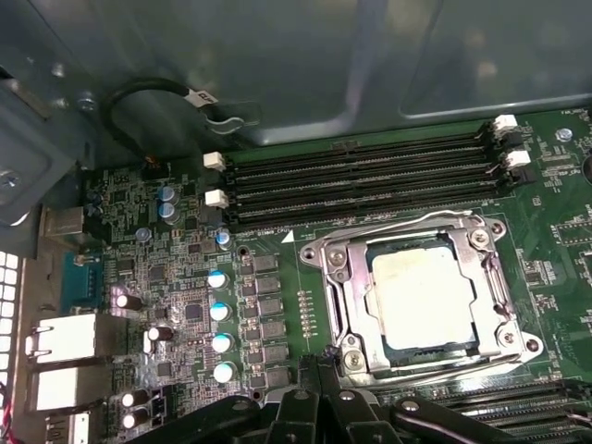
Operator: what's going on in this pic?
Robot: A wrist or gripper camera looks down into an open metal computer chassis at a green motherboard, with the dark gripper at the bottom edge.
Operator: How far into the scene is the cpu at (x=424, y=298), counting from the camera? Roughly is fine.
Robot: Roughly 0.17 m.
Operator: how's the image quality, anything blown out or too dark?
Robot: Mostly clear and readable, but a bit soft, with the gripper at the bottom very dark.
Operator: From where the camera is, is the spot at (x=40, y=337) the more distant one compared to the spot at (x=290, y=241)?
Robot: Nope.
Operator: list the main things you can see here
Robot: motherboard, CPU in socket, RAM slots, capacitors, ports, metal case, gripper
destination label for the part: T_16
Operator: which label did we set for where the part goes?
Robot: T_16
